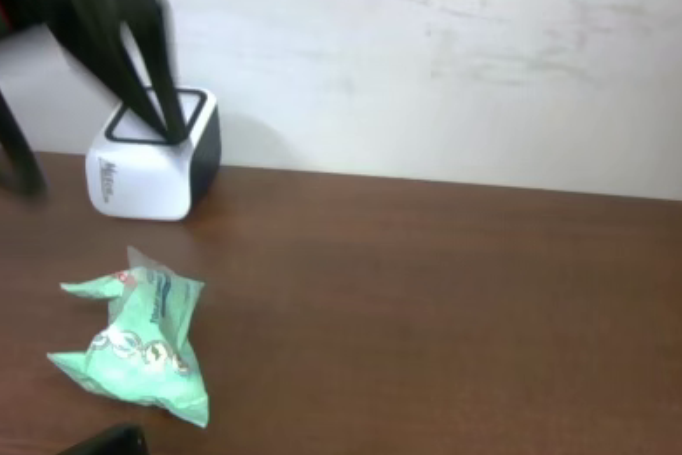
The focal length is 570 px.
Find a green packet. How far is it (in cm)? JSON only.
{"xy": [138, 363], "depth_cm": 29.7}
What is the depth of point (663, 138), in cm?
59.7
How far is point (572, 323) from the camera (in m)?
0.417
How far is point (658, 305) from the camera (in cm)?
44.4
